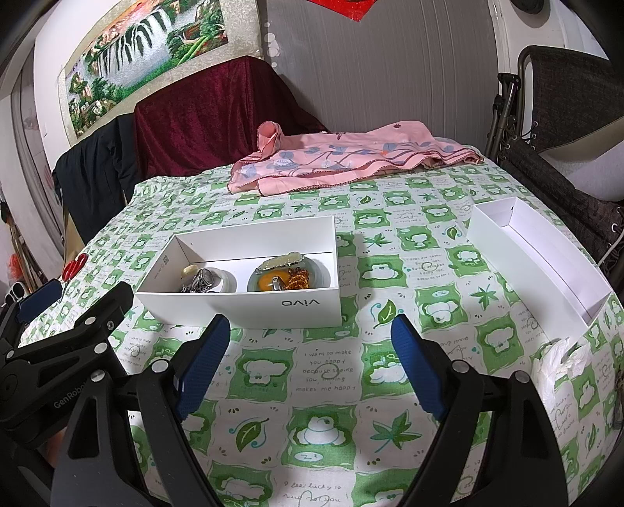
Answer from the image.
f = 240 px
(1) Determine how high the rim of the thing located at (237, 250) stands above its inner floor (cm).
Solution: ~4.0 cm
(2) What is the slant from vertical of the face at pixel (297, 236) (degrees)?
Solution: ~3°
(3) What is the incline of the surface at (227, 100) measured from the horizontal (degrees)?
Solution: ~83°
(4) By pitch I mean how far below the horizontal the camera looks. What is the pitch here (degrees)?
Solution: ~39°
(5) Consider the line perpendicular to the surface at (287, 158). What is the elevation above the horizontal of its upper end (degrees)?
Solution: ~78°
